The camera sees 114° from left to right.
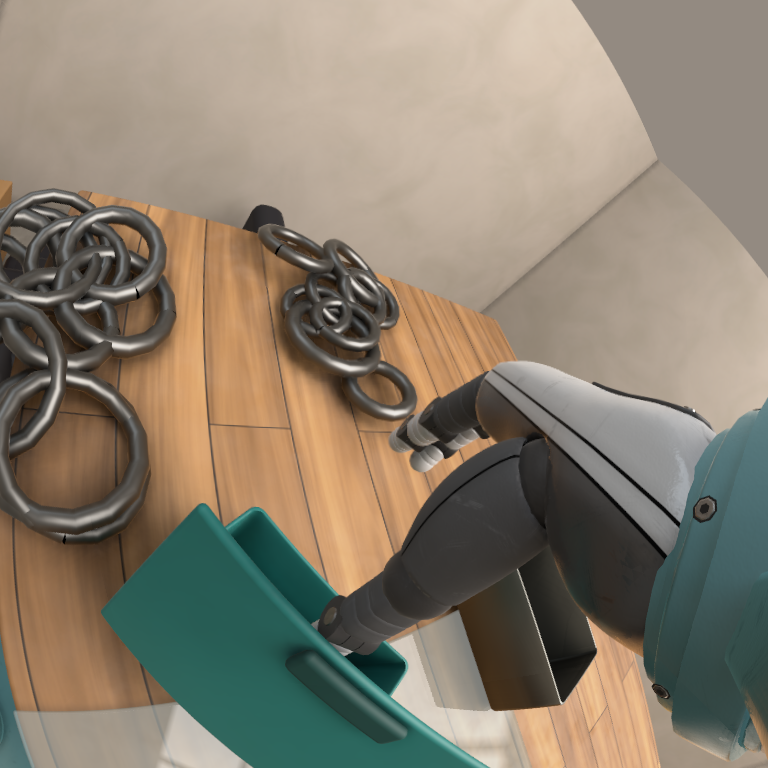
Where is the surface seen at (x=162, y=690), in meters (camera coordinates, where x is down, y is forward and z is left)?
(0.223, 0.186, 0.161)

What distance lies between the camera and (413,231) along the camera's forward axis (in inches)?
78.14

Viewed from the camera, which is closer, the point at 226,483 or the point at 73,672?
the point at 73,672

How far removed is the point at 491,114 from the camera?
1428mm

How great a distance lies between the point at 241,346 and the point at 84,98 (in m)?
1.414

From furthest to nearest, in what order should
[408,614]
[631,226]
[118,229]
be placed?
1. [631,226]
2. [118,229]
3. [408,614]

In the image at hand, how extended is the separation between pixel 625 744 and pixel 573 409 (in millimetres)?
862

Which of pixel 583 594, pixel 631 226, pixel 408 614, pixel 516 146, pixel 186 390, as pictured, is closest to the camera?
pixel 583 594

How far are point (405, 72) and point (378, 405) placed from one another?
1.455 m

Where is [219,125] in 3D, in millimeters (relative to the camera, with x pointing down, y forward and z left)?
(-997, 1169, 635)

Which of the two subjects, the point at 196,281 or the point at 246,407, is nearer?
the point at 246,407

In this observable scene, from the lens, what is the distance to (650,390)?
1864 mm

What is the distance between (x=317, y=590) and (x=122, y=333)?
0.301 m

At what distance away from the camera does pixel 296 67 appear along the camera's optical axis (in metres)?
1.061

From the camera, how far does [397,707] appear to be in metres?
0.098

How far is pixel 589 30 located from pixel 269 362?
197.8cm

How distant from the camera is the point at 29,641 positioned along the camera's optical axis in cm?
14.2

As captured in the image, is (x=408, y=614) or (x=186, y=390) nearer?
(x=408, y=614)

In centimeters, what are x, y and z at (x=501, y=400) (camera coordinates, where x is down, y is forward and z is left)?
(0.5, 11.0, -3.4)

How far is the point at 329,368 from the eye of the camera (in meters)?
0.441

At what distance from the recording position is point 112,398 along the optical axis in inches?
10.45

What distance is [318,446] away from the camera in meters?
0.410

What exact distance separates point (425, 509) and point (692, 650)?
0.070 meters
